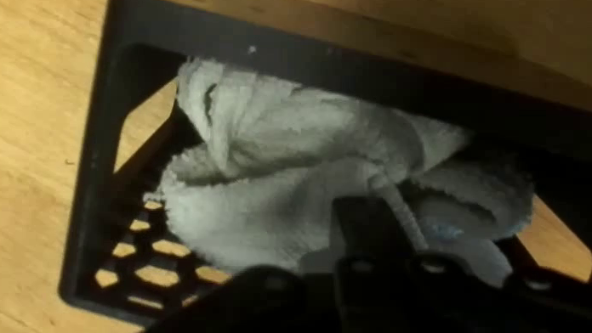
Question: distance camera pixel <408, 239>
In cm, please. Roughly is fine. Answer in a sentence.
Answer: The distance from the camera to pixel <408, 239> is 15 centimeters.

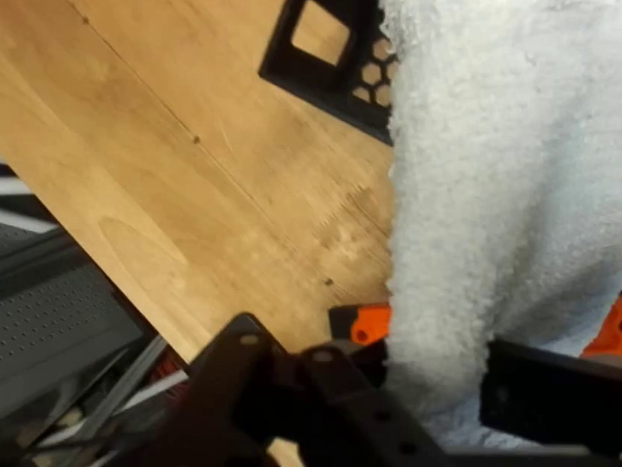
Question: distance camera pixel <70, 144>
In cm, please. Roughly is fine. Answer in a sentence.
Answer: The distance from the camera to pixel <70, 144> is 49 centimeters.

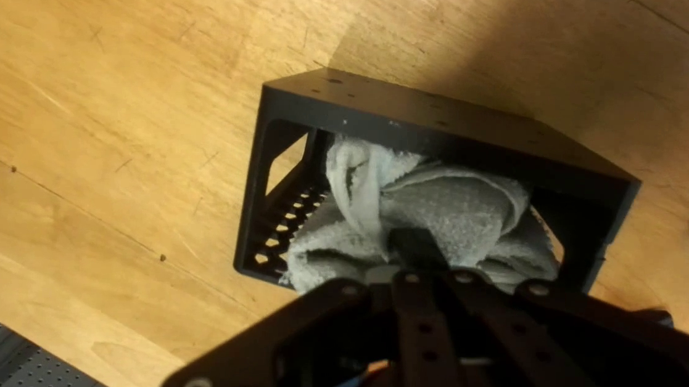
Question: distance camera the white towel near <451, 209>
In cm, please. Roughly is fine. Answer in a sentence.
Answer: The distance from the camera to the white towel near <451, 209> is 16 centimeters.

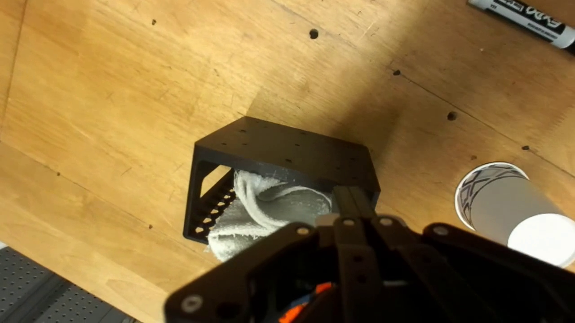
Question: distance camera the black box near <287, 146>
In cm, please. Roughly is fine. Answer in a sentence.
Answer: The distance from the camera to the black box near <287, 146> is 28 centimeters.

